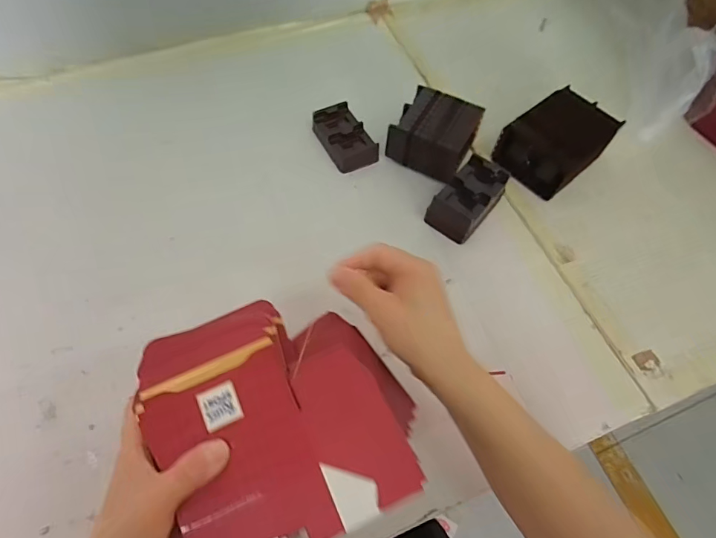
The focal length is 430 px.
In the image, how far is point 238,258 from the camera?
19.15 inches

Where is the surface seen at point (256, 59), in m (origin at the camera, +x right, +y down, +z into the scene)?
(-0.164, -0.339, 0.696)

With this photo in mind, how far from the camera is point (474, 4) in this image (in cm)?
76.5

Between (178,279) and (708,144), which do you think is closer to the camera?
(178,279)

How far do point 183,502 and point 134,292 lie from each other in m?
0.257

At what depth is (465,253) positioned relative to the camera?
49.7cm

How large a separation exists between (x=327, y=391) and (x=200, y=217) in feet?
1.026

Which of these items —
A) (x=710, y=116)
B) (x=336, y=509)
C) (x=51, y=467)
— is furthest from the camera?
(x=710, y=116)

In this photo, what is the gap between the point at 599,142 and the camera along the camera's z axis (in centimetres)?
53.5

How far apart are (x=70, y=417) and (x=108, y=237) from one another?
19.7 centimetres

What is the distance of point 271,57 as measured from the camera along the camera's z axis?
0.695 meters

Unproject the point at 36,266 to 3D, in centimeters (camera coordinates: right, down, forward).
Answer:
(-34.3, -0.3, 46.0)

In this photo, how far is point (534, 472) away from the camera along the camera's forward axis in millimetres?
297

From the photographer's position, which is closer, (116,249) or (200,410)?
(200,410)

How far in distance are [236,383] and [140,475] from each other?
8.2 cm

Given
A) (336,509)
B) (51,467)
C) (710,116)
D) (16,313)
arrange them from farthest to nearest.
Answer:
1. (710,116)
2. (16,313)
3. (51,467)
4. (336,509)

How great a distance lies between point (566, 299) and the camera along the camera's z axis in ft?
1.560

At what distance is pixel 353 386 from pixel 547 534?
0.174 metres

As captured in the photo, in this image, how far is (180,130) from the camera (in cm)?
65.0

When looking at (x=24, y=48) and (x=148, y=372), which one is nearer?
(x=148, y=372)

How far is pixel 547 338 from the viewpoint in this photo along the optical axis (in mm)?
453

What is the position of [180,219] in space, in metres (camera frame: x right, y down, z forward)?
(-0.212, -0.059, 0.514)

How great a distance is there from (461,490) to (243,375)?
221mm
